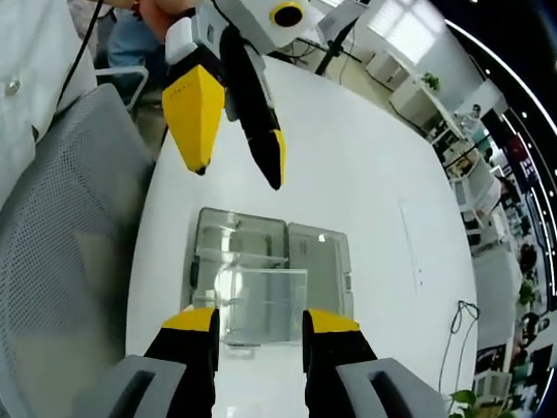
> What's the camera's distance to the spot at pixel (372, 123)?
The camera is 26.9 in from the spot at pixel (372, 123).
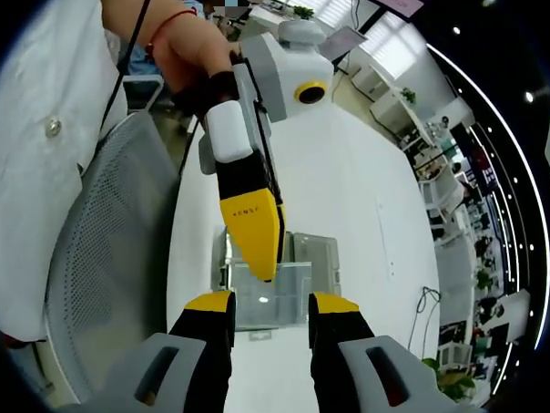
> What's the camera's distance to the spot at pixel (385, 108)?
The camera is 117.0 in from the spot at pixel (385, 108).
